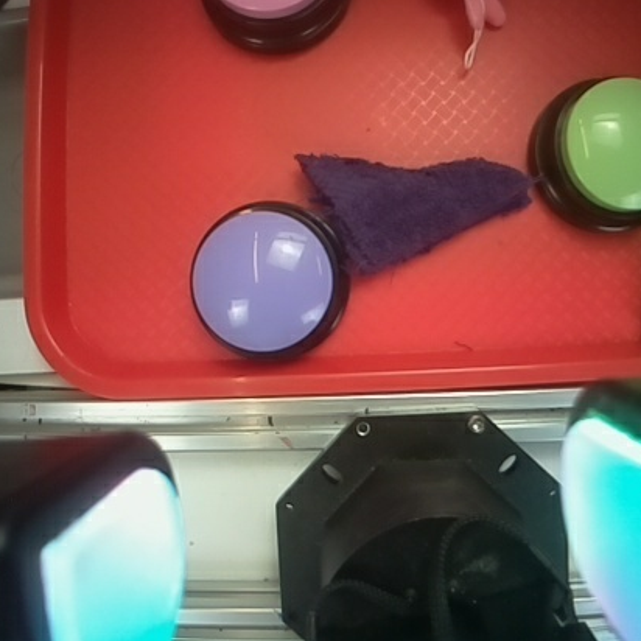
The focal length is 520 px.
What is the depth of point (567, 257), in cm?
29.4
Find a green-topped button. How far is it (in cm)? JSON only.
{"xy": [626, 139], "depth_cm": 26.4}
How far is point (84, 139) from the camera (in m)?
0.29
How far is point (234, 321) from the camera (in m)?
0.26
